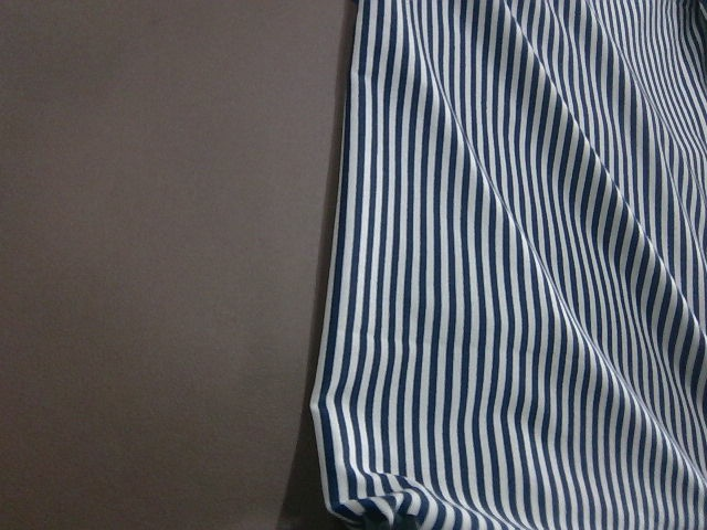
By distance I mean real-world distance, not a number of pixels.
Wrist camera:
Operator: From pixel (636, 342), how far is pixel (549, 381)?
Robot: 0.07 m.
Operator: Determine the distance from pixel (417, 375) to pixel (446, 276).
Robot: 0.05 m.
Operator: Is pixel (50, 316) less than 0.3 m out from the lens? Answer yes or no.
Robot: Yes.
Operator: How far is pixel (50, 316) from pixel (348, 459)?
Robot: 0.11 m.
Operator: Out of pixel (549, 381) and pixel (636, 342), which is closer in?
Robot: Pixel (549, 381).
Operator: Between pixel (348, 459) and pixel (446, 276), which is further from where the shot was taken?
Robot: Pixel (446, 276).
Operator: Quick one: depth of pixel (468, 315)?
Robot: 0.22 m.
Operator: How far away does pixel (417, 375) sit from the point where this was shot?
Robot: 0.21 m.
